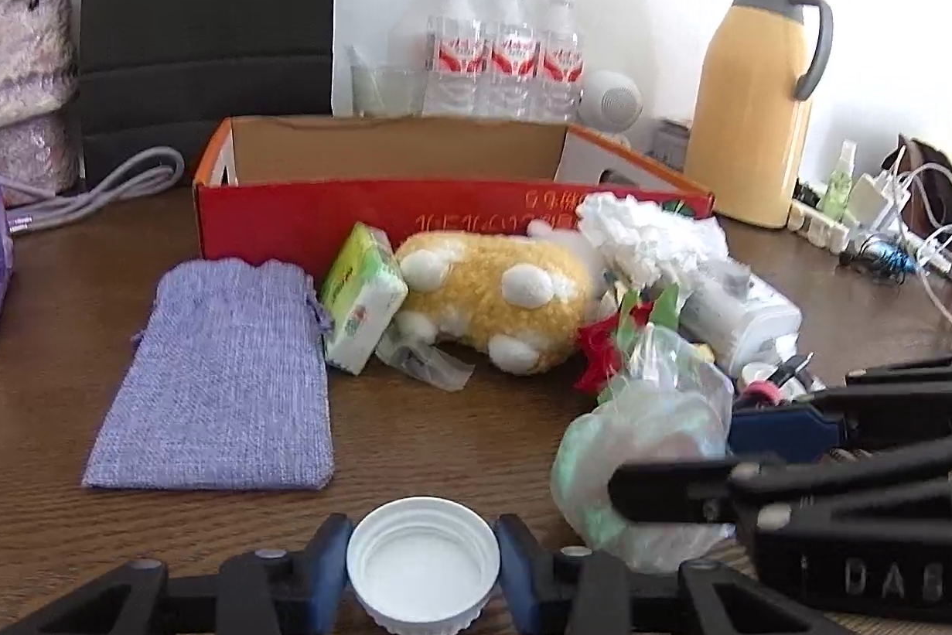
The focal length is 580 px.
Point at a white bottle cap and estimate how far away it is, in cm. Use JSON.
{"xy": [422, 580], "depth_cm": 13.3}
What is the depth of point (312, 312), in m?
0.28
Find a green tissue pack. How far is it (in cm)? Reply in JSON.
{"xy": [363, 305], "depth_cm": 24.3}
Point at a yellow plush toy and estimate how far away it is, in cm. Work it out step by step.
Pixel: (498, 302)
Opposite edges: (500, 234), (500, 370)
Apparent span = 370 - 234 = 136 px
Physical span ≈ 6.4 cm
Depth = focal length · physical span / apparent span = 580 · 6.4 / 136 = 27.3 cm
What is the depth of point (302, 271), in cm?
29.2
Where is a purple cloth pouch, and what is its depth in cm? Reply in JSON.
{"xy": [227, 379], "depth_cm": 22.8}
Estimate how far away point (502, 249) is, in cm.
25.7
